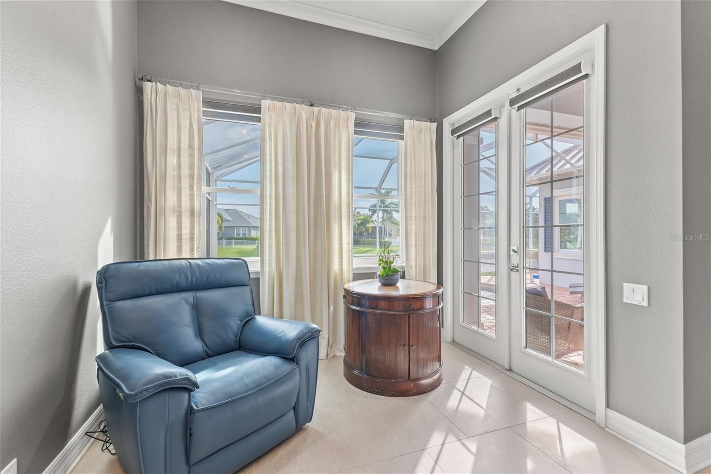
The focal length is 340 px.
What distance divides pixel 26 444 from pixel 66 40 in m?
1.80

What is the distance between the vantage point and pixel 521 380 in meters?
2.52

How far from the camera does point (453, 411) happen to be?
6.89 feet

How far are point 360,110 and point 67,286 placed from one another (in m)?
2.66

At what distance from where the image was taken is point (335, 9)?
3068mm

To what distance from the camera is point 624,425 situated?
1.81 metres

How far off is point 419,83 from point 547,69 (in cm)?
147

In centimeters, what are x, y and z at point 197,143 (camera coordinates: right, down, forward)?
(-130, -77, 276)

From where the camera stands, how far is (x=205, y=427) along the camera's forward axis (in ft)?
4.60

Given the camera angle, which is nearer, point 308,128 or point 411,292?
point 411,292

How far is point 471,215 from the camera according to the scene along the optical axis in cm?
318

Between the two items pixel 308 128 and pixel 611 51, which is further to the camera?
pixel 308 128

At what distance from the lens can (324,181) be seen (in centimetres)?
308

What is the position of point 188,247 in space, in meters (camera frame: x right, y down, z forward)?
(-1.35, 0.08, 2.73)

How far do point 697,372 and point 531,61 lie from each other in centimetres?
210

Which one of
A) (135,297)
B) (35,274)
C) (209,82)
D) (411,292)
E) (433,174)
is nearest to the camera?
(35,274)

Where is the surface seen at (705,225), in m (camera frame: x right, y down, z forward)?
(1.66, -0.05, 1.60)

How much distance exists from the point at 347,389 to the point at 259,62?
282cm

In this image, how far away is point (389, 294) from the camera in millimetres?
2316

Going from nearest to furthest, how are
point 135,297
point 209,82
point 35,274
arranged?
point 35,274 → point 135,297 → point 209,82

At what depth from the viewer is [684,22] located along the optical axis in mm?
1565

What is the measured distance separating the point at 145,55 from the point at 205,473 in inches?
117

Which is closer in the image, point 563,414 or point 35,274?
point 35,274
